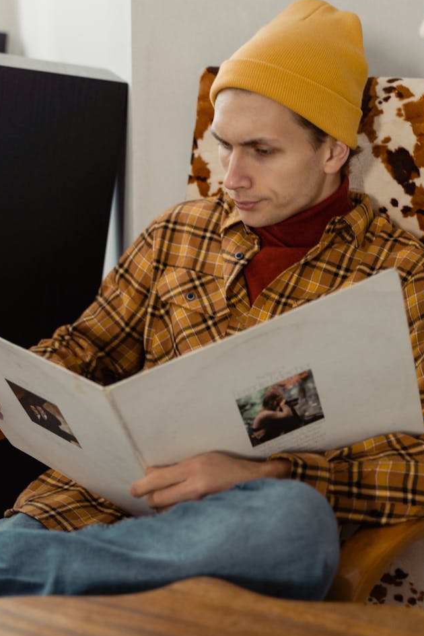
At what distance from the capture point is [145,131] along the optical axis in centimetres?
162

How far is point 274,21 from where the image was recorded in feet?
4.24

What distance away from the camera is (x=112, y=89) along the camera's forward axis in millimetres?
1592

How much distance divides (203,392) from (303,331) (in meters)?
0.14

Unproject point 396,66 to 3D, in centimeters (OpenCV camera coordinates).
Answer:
(36, -48, 148)

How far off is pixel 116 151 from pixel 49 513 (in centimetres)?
83

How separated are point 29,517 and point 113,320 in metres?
0.40

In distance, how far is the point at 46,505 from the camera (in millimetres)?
1167

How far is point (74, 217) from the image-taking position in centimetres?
164

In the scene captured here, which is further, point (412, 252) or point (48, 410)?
point (412, 252)

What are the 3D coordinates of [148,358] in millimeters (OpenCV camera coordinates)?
(-115, 73, 1389)

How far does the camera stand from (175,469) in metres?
0.94

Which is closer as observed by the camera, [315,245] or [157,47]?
[315,245]

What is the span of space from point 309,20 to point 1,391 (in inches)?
30.1

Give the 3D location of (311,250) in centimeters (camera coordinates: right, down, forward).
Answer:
(17, -11, 127)

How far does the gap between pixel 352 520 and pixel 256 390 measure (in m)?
0.23

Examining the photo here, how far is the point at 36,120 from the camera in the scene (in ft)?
5.10

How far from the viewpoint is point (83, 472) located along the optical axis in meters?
1.08

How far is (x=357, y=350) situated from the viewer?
88cm

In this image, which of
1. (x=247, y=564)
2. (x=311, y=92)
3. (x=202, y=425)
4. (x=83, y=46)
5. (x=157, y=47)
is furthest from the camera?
(x=83, y=46)

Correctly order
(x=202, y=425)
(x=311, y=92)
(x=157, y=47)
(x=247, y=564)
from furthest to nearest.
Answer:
(x=157, y=47) → (x=311, y=92) → (x=202, y=425) → (x=247, y=564)

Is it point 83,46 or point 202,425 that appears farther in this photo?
point 83,46

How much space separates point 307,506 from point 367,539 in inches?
6.7
